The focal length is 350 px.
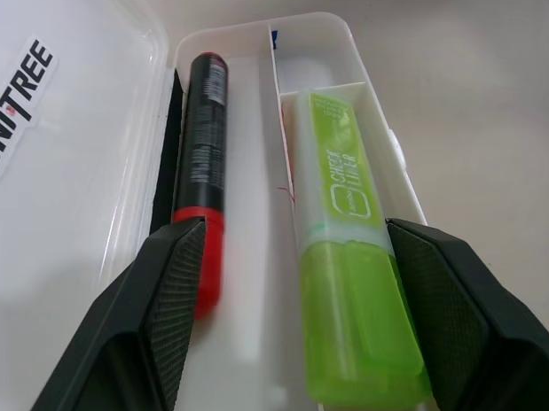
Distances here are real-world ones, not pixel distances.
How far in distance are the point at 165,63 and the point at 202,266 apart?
0.367ft

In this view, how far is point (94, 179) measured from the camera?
0.366 ft

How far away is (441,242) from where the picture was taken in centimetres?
7.7

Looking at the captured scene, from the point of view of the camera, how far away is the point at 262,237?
12.2cm

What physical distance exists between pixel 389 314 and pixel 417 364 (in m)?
0.01

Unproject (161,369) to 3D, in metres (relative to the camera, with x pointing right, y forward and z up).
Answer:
(-0.021, 0.064, -0.030)

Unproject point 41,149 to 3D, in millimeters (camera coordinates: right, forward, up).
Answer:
(-68, 100, 17)

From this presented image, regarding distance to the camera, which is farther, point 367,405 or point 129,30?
point 129,30

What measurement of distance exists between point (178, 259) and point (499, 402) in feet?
0.22

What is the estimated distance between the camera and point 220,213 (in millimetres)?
117

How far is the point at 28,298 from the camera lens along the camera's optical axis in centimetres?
8.4

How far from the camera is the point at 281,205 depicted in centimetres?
12.8

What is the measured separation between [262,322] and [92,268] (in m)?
0.05

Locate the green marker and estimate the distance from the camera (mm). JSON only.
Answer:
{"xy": [344, 260], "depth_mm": 86}

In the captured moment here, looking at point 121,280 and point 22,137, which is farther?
point 22,137

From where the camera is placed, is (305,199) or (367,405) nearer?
(367,405)

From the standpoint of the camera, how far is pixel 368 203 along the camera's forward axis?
99mm

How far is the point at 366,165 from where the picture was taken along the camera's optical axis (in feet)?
0.36
